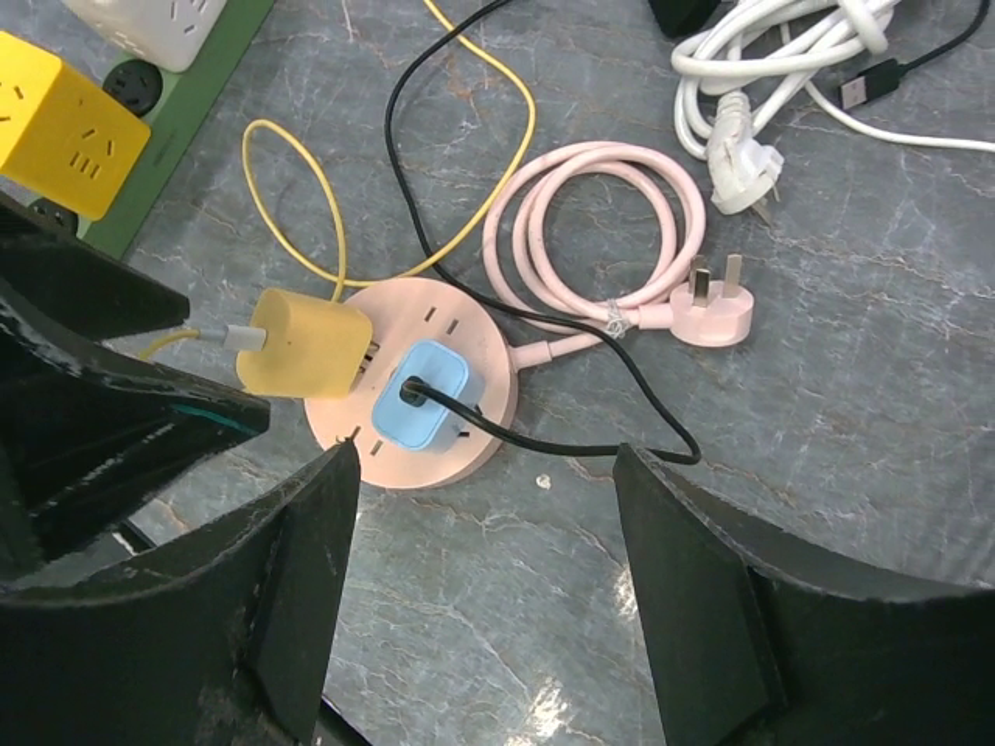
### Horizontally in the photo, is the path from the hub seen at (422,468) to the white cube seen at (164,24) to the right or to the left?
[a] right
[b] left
b

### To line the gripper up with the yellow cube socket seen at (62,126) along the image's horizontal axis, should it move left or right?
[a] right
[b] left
b

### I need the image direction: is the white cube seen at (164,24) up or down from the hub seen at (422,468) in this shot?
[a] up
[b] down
a

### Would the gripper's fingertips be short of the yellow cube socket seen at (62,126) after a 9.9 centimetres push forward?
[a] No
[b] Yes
b

